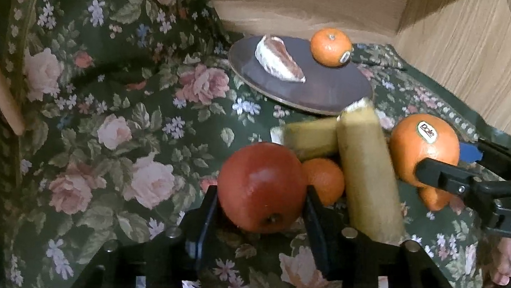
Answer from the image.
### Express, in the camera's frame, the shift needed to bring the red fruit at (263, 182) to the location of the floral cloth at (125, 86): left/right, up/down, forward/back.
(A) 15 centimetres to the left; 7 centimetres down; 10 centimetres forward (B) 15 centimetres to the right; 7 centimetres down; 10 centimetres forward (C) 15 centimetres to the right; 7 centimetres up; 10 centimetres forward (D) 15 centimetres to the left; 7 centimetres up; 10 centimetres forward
(D)

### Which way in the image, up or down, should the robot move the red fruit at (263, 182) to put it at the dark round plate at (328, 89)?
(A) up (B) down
(A)

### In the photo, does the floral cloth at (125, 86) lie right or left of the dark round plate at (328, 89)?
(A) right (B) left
(B)

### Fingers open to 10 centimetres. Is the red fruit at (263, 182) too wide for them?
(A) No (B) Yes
(A)

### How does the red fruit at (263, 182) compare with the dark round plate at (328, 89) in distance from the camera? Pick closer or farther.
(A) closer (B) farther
(A)

